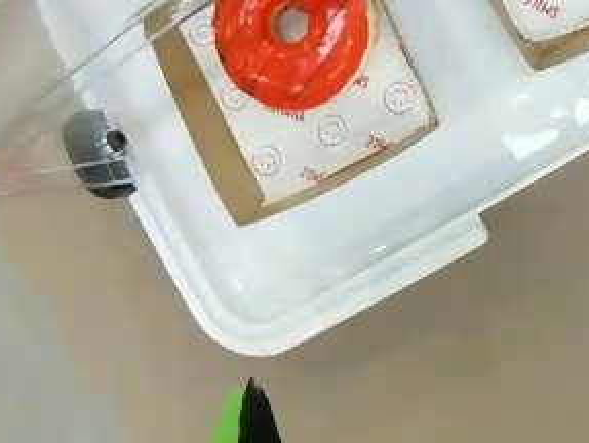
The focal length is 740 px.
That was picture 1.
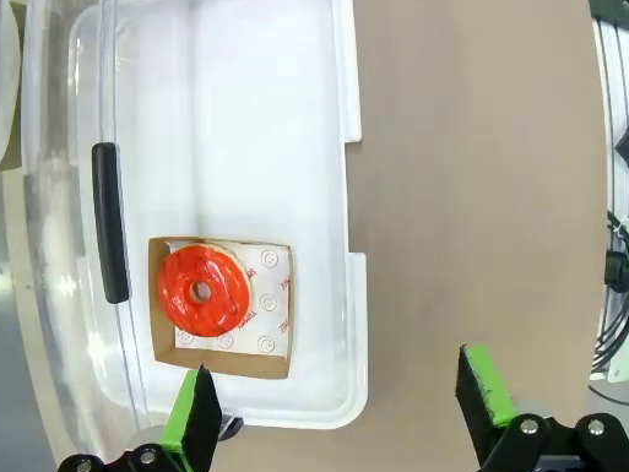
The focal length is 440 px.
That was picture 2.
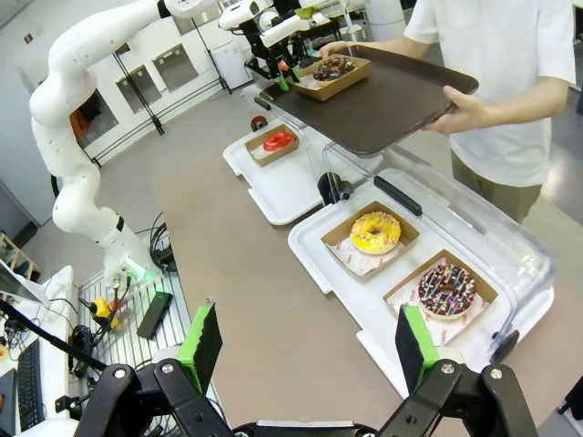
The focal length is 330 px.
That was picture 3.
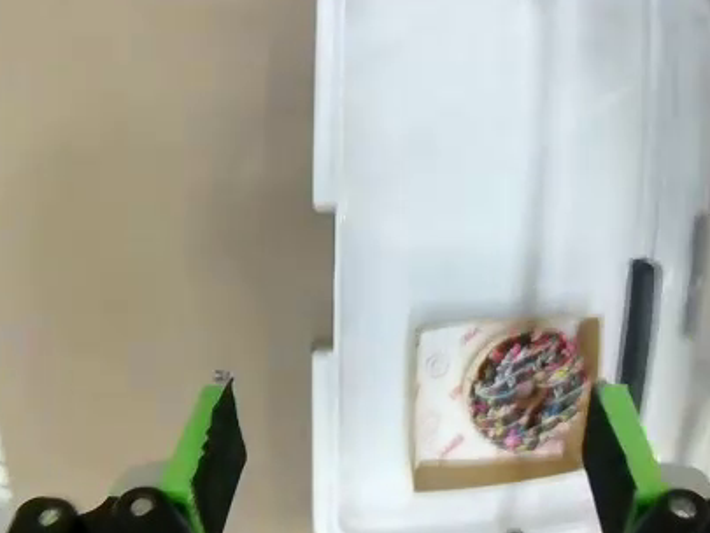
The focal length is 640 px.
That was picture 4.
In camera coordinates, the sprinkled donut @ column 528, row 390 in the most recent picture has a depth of 43.5 centimeters.
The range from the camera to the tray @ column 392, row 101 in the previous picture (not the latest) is 52.2 centimeters.
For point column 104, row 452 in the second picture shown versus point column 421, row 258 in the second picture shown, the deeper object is point column 421, row 258 in the second picture shown.
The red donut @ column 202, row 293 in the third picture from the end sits 41.3 centimeters from the camera.
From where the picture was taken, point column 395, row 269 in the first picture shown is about 40.2 centimeters away.
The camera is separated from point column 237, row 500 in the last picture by 47.3 centimeters.
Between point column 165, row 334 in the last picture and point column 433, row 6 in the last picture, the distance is 29.5 centimeters.
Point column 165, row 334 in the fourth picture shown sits 44.2 centimeters from the camera.
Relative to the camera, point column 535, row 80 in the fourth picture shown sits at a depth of 42.3 centimeters.
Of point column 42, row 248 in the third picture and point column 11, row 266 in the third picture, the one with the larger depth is point column 42, row 248 in the third picture.
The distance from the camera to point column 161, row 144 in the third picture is 356.1 centimeters.
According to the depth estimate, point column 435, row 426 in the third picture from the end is 43.4 centimeters from the camera.
